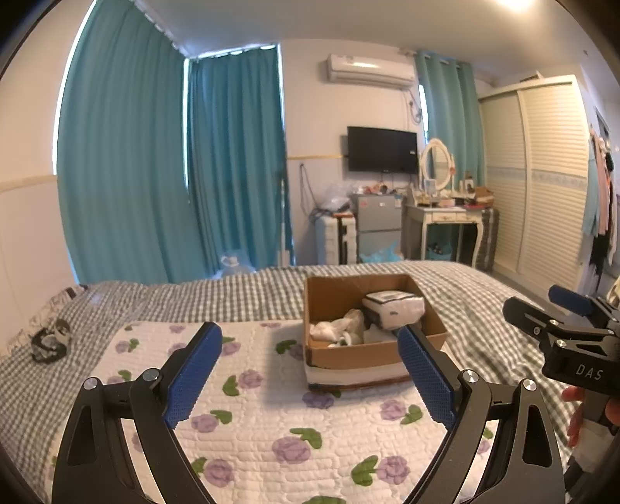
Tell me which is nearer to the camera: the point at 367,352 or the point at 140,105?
the point at 367,352

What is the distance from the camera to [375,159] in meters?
2.03

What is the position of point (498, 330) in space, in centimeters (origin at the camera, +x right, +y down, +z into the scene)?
(42.4, 15.5, 38.6)

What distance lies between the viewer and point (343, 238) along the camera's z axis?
189.0cm

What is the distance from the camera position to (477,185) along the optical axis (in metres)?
2.14

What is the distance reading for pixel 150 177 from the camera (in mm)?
1294

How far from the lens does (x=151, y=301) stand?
61.0 cm

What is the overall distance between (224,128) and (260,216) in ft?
3.16

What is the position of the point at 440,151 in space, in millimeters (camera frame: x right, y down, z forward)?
(1370, -1126, 1994)

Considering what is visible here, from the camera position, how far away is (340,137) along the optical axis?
2011 mm

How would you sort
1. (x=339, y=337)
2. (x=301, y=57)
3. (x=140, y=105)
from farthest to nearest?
1. (x=301, y=57)
2. (x=140, y=105)
3. (x=339, y=337)

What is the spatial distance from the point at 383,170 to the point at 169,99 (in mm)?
2035

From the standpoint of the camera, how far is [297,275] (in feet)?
2.25

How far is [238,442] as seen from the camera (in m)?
0.25

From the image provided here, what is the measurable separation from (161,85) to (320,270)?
1886 mm

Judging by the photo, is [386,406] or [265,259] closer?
[386,406]

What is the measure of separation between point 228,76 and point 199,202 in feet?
4.38

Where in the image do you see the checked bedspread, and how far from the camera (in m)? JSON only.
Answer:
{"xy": [217, 299], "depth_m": 0.603}
